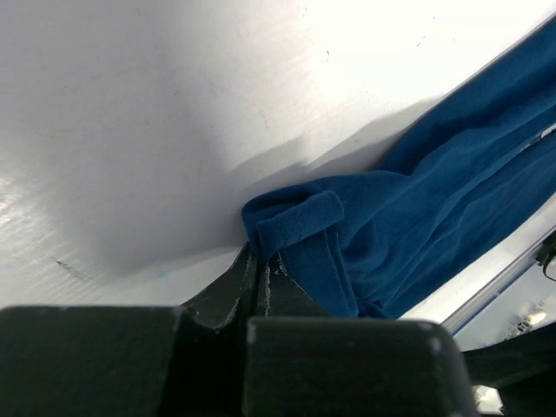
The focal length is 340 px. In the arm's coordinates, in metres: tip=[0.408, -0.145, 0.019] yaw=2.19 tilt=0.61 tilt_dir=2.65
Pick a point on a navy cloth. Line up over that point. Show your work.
Navy cloth: at (371, 241)
Going straight down, the gripper lands at: (251, 237)
Gap right in the picture ~ 0.064 m
Gap up in the picture ~ -0.019 m
Picture right, in the arm's axes = (cos(yaw), sin(yaw)) = (cos(2.19), sin(2.19)) = (-0.580, 0.814)
Picture up, in the arm's axes = (-sin(yaw), cos(yaw)) = (-0.814, -0.580)
Move = gap right * picture right + gap up * picture up = 0.064 * (-0.580, 0.814) + (-0.019) * (-0.814, -0.580) = (-0.022, 0.063) m
Goal = tip + move = (0.408, -0.145) + (-0.022, 0.063) = (0.386, -0.082) m
Distance to move = sqrt((-0.022)**2 + 0.063**2) = 0.067 m
Lined up before moving (within 0.02 m)? 0.067 >= 0.02, so no
